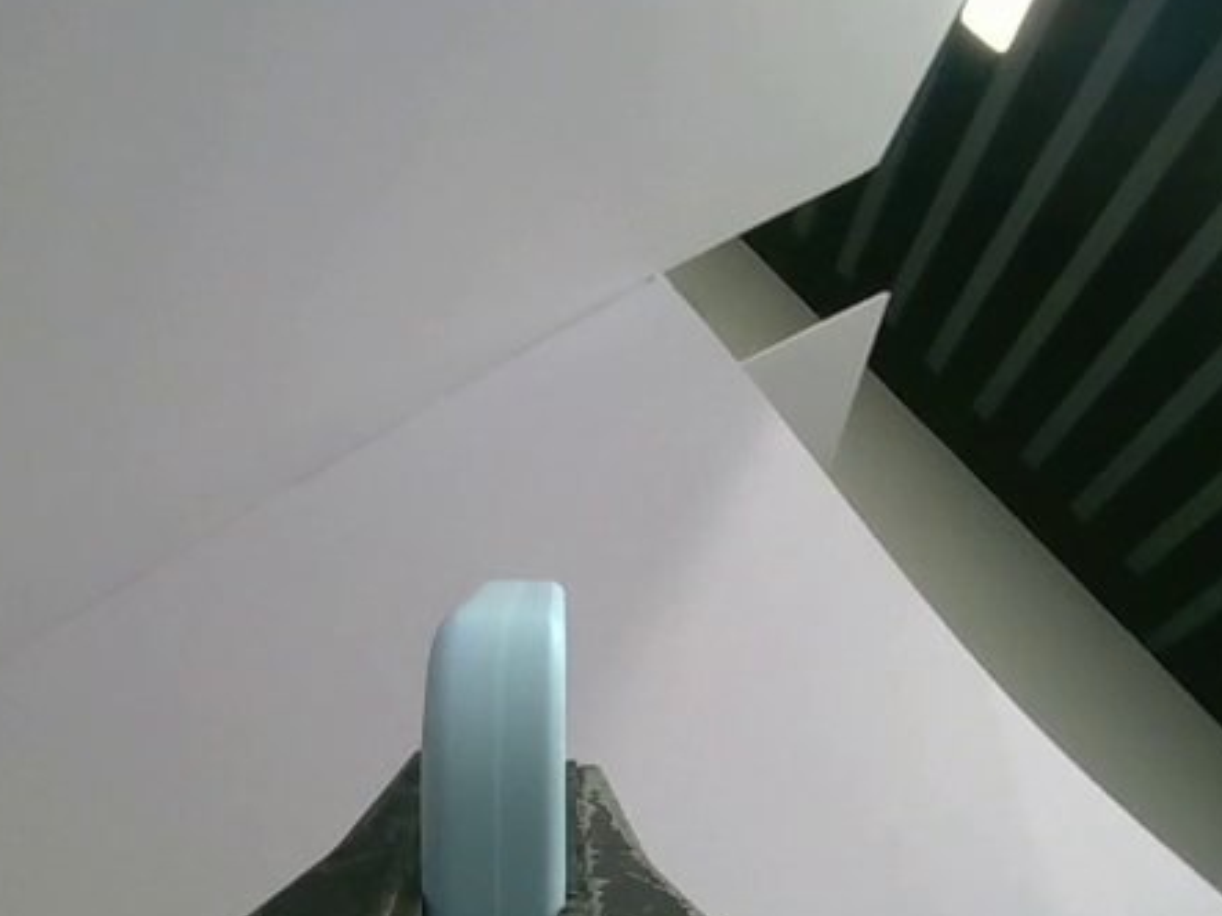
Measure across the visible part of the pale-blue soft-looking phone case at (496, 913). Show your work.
Actual size ≈ 1.1 cm
Opposite edges: (426, 913), (558, 913)
Apparent size = 558 - 426 = 132 px
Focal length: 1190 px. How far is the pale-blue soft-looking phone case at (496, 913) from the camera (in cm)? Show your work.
Distance = focal length * actual size / apparent size = 1190 * 1.1 / 132 = 9.9 cm
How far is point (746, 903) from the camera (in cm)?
88.2
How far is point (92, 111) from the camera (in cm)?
61.9
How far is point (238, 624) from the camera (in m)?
0.96
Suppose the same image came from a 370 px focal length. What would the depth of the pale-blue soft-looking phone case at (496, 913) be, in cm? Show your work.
Distance = focal length * actual size / apparent size = 370 * 1.1 / 132 = 3.1 cm
